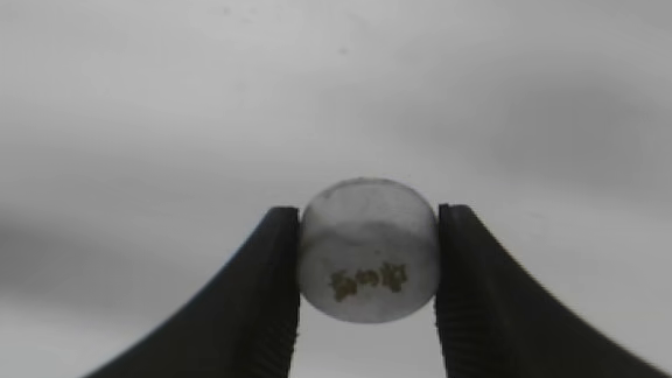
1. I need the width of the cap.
27 mm
